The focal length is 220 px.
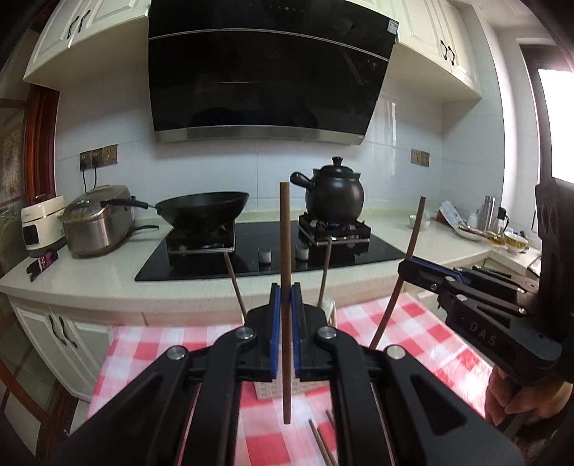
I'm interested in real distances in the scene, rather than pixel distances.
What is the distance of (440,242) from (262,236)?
734 millimetres

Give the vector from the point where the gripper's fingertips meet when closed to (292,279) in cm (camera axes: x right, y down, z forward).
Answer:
(1.5, 6.7, 38.6)

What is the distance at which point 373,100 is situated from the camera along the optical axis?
2.473 ft

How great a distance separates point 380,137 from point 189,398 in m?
1.269

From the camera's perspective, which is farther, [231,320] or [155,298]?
[231,320]

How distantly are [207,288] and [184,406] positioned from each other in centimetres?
44.2

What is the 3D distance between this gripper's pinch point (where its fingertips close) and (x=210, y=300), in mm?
358

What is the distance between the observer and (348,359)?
6.2 centimetres

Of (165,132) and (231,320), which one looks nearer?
(231,320)

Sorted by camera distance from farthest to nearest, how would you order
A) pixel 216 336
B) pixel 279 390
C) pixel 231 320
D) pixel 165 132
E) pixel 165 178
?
pixel 165 178
pixel 165 132
pixel 231 320
pixel 216 336
pixel 279 390

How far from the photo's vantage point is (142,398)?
1.63 inches

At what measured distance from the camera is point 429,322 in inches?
18.10

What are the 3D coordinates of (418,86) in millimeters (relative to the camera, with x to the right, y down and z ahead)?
(795, -894, 924)

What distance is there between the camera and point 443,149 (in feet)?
3.718

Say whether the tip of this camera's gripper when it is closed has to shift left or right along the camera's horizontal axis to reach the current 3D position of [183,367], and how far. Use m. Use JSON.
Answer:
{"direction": "left", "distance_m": 0.032}

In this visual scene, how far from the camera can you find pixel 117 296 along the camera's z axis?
15.19 inches

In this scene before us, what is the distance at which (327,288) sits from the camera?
0.492 meters

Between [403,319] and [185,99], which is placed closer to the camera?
[403,319]

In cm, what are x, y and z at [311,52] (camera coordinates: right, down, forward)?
(9.0, -64.8, 57.8)

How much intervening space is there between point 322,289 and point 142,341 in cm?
41.9

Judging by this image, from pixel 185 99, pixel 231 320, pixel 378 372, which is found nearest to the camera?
pixel 378 372

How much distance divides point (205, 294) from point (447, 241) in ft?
3.121

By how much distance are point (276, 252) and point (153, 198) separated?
661 millimetres

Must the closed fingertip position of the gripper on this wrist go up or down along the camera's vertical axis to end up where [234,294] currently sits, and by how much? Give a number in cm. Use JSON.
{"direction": "down", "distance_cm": 8.9}

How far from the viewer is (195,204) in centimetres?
74.2

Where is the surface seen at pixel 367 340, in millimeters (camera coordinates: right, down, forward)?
(183, 233, 434)

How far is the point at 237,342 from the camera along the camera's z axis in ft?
0.232
